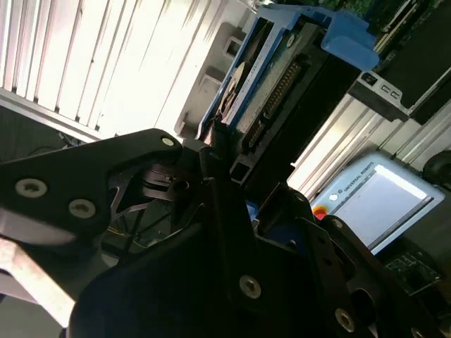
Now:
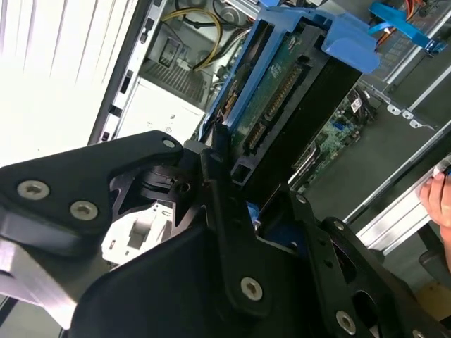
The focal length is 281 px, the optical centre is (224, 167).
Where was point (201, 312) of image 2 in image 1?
on the gripper
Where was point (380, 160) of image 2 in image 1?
out of view
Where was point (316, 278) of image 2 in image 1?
on the gripper
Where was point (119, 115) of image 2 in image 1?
out of view
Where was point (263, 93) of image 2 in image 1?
moved
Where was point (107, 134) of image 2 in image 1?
out of view
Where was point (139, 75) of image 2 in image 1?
out of view
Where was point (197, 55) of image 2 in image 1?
out of view
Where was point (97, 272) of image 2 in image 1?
on the gripper
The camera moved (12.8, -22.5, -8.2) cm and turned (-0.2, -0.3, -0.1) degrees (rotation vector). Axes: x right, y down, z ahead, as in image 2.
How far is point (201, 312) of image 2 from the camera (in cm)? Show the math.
In image 1: it moves with the camera, so can't triangulate
Depth ≈ 6.1 cm
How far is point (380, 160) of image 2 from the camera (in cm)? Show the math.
In image 1: out of view, so can't triangulate
Depth ≈ 37.6 cm
